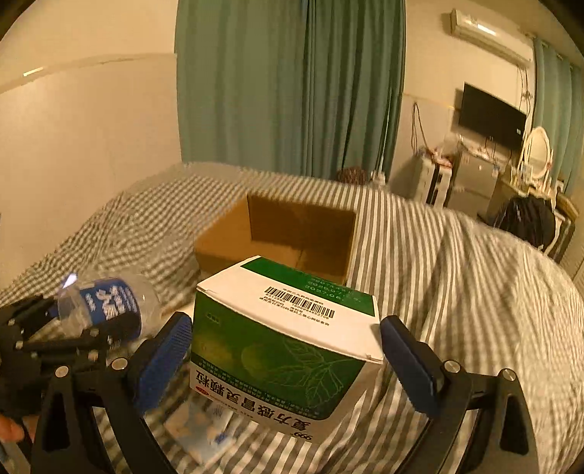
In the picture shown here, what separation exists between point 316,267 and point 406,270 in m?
0.17

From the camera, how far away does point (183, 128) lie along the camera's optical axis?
0.85 m

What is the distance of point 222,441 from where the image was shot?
161 mm

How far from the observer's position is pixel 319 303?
114 mm

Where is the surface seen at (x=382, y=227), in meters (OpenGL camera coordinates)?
(0.208, 0.024, -0.515)

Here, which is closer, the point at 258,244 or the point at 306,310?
the point at 306,310

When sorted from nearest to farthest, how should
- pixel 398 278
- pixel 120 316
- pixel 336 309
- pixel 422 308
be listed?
pixel 336 309 → pixel 120 316 → pixel 422 308 → pixel 398 278

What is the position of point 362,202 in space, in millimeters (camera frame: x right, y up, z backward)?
(185, 91, -597)

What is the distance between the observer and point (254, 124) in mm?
1382

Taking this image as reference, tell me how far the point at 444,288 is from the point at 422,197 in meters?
1.56

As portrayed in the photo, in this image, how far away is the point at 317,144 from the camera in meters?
2.25

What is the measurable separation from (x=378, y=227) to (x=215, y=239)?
354 millimetres

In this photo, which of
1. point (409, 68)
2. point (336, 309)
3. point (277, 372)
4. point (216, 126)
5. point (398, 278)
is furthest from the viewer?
point (409, 68)

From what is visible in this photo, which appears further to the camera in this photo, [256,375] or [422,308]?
[422,308]

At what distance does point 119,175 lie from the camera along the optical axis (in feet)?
2.01

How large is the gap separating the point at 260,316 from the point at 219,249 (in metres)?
0.31

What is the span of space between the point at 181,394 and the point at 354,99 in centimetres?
239.0

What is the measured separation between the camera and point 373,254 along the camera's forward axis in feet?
1.46

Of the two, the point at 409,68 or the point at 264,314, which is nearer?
the point at 264,314

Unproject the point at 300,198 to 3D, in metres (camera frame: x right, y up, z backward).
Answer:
(0.023, 0.100, -0.616)

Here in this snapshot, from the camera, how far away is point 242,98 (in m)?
1.19

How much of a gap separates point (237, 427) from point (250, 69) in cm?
156.8

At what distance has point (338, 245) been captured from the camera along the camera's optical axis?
1.431 feet
